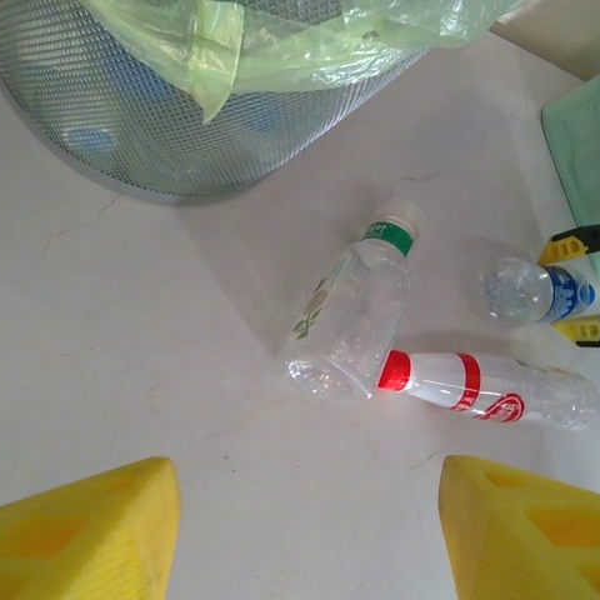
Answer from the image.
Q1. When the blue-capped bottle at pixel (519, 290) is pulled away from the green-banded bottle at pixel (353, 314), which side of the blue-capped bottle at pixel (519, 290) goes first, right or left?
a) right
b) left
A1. a) right

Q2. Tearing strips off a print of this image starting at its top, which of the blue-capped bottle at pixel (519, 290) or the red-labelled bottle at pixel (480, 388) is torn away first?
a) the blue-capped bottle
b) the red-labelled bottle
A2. a) the blue-capped bottle

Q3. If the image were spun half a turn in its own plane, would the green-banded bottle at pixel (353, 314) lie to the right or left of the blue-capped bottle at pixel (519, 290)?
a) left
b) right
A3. b) right

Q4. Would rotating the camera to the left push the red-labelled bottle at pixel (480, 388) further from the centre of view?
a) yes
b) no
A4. a) yes

